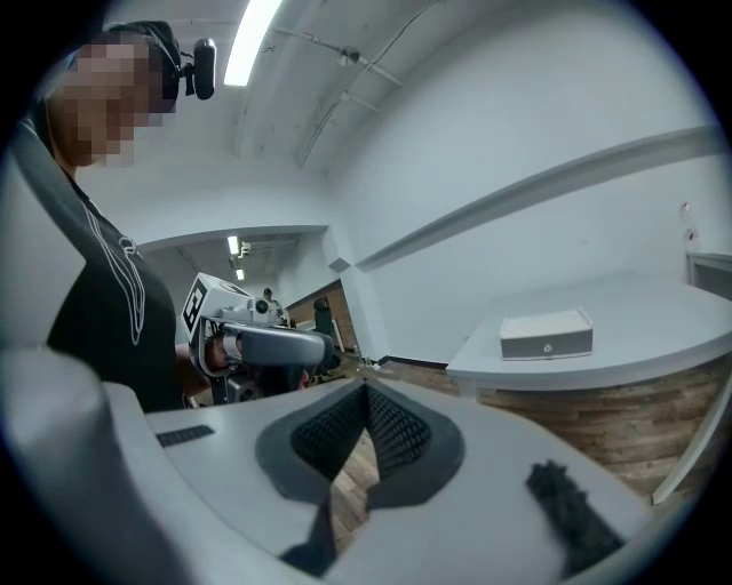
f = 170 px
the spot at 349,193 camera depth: 2.01 m
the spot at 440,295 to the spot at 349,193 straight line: 1.64 m
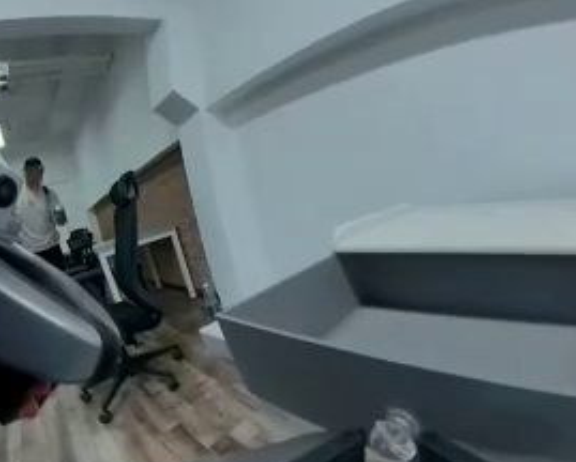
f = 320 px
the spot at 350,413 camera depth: 0.13 m
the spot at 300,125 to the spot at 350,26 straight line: 0.56 m
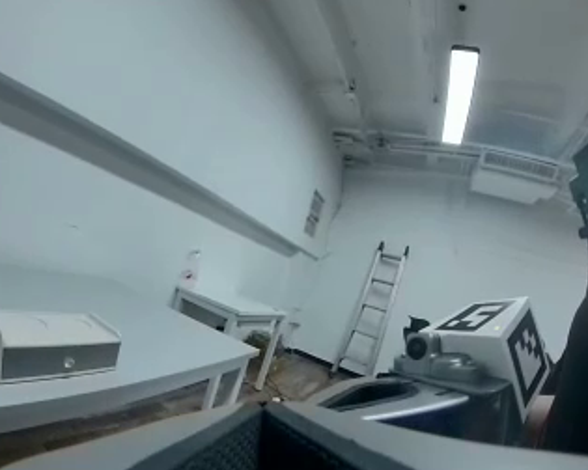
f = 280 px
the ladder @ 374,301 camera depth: 3.68 m
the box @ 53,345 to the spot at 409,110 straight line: 3.64 m
